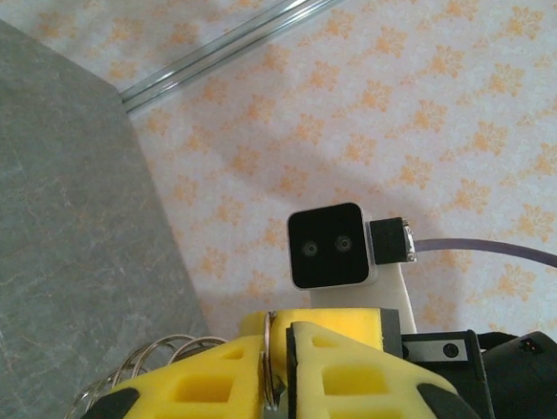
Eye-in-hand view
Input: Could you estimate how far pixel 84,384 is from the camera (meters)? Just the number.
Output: 0.339
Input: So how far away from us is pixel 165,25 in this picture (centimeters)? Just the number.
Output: 57.5
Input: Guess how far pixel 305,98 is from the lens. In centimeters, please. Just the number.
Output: 64.8
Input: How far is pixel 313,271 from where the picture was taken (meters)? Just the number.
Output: 0.191
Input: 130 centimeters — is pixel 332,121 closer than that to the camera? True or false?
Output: true
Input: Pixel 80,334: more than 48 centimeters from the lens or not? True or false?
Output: false
